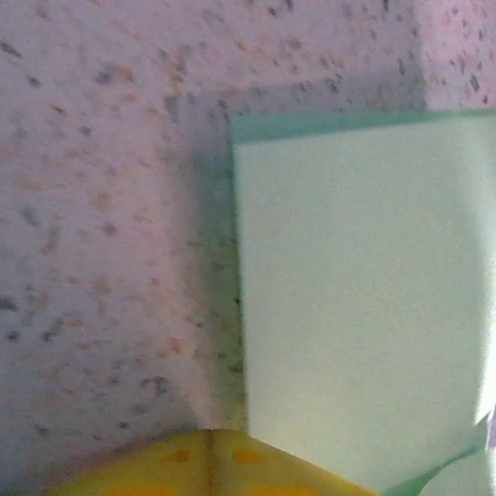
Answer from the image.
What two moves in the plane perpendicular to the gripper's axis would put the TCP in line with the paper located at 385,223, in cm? It's 4.0 cm right and 3.3 cm up.
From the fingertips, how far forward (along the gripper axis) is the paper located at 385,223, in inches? 1.5 in.
